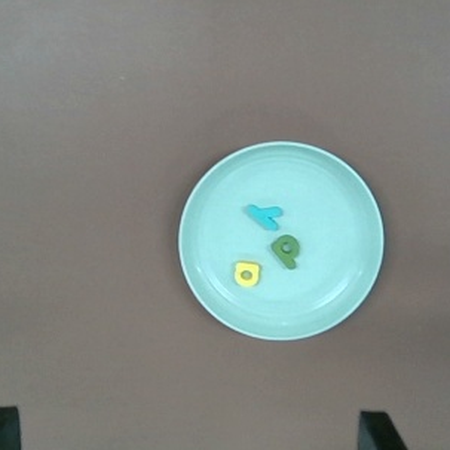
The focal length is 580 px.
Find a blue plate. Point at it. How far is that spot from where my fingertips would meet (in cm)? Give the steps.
Where the fingertips would meet: at (194, 424), depth ≈ 16.4 cm
Blue plate: at (282, 226), depth ≈ 57.7 cm
Ahead = object depth − fingertip depth = 57.7 − 16.4 = 41.3 cm
Right of the fingertips ≈ 6.1 cm
Down from the fingertips ≈ -4.8 cm
Total distance = √(ahead² + right² + down²) = √(41.3² + 6.1² + (-4.8)²) = 42.0 cm
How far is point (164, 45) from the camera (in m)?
0.55
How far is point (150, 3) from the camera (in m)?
0.55
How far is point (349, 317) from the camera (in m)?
0.59
